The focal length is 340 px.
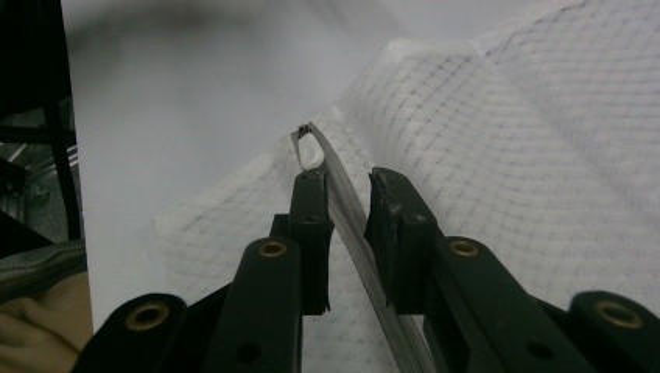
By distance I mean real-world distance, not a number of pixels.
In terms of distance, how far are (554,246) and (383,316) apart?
2.57 inches

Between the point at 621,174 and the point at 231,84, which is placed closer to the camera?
the point at 621,174

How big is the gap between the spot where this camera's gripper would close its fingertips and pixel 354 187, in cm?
2.5

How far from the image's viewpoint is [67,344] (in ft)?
0.688

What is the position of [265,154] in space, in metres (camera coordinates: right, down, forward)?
(-0.032, -0.016, 0.168)

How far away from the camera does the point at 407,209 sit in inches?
2.99

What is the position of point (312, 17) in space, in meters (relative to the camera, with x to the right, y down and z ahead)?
(-0.011, -0.103, 0.206)

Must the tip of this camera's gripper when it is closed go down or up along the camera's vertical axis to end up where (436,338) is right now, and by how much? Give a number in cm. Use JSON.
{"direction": "down", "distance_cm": 2.4}

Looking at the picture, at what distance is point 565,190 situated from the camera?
4.99 inches

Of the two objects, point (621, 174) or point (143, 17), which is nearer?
point (621, 174)

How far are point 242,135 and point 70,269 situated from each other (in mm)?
236

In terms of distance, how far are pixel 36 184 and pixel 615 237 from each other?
147.6 centimetres

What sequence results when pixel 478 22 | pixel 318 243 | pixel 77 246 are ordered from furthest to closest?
pixel 77 246
pixel 478 22
pixel 318 243

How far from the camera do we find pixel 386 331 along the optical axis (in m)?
0.117

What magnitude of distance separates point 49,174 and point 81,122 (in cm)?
120.5

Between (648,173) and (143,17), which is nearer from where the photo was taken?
(648,173)

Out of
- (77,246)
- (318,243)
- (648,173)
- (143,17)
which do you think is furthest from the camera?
(77,246)

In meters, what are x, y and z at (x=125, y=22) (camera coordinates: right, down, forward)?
(-0.154, -0.123, 0.253)

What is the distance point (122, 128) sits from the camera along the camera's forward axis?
204mm

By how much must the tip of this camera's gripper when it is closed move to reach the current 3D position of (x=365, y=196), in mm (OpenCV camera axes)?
(5, -2, 20)

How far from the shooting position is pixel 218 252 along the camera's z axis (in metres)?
0.151

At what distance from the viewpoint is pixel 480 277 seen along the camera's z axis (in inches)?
2.43

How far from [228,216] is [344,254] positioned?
0.063 meters

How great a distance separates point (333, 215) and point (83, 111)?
0.194 metres

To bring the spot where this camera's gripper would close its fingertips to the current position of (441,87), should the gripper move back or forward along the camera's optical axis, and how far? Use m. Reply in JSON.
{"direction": "forward", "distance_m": 0.026}

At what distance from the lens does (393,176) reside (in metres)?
0.092

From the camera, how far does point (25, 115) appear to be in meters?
1.185
